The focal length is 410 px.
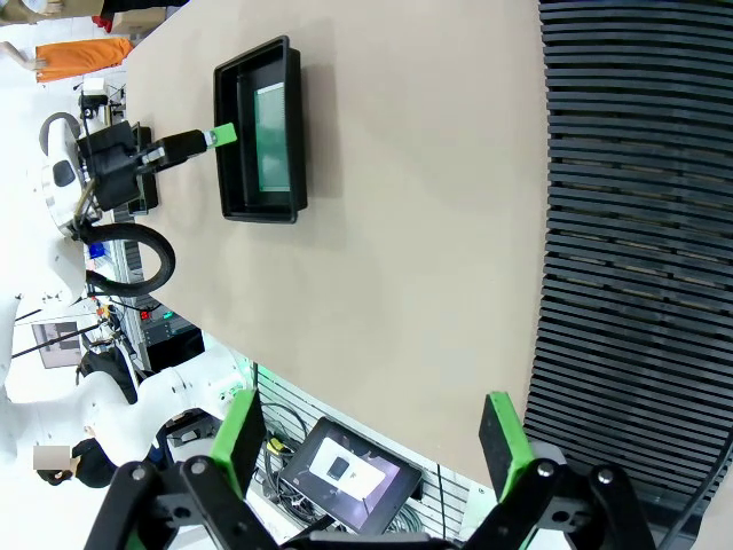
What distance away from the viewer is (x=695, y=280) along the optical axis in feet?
0.64

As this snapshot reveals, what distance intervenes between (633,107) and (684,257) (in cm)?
9.6

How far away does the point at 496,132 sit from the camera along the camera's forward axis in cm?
28.1

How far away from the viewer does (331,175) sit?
405 mm

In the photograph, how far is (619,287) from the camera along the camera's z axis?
0.23 metres

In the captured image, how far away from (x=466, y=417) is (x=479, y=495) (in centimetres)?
27.3

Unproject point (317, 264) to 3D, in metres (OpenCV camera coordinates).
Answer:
(-0.055, -0.024, 0.457)

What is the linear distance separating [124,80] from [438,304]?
3580 mm

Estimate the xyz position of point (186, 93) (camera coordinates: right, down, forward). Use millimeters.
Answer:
(-294, -312, 571)

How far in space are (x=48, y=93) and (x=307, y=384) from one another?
11.166 ft

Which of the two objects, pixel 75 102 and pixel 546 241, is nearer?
pixel 546 241

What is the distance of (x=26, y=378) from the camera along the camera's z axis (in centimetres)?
224.6

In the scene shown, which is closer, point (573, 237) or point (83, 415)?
point (573, 237)

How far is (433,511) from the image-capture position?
64.6cm

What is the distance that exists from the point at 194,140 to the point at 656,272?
1.399ft

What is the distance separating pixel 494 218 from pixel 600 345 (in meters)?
0.12

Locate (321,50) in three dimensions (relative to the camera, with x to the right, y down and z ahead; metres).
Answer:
(-0.046, -0.238, 0.367)

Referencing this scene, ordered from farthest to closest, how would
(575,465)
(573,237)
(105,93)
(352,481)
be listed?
(352,481) > (105,93) > (575,465) > (573,237)

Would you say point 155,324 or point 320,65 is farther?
point 155,324

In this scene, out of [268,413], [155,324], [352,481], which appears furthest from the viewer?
[155,324]

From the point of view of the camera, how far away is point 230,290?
616 millimetres

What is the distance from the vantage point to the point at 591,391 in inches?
10.15

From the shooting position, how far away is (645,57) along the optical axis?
176mm
